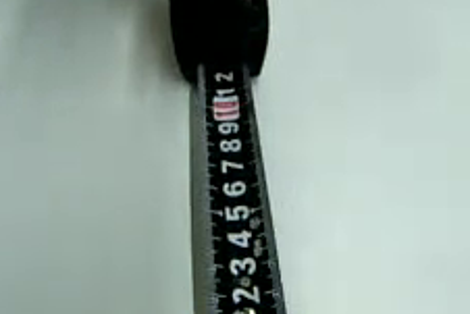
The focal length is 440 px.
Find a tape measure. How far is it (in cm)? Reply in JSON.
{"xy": [236, 263], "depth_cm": 13.1}
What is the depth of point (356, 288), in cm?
14.1
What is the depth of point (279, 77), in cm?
20.8
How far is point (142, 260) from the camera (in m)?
0.15
